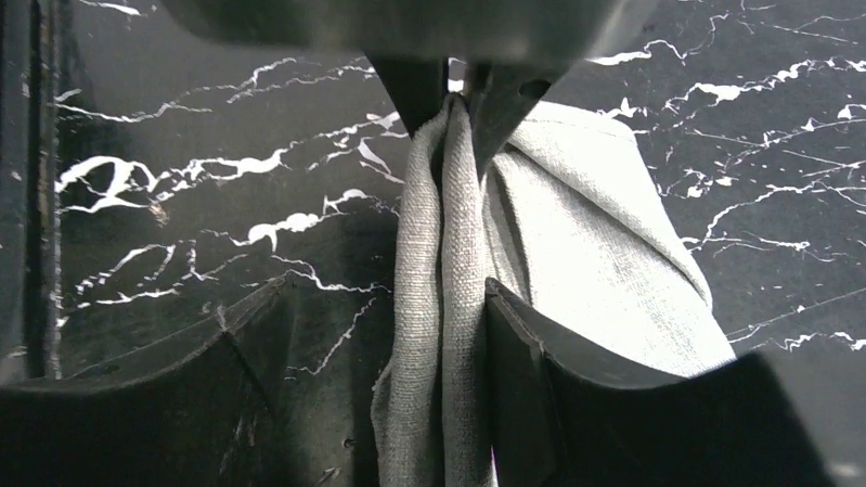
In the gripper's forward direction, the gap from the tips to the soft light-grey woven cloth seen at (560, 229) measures 1.8 inches.
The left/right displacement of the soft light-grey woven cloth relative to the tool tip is 2.9 inches right.
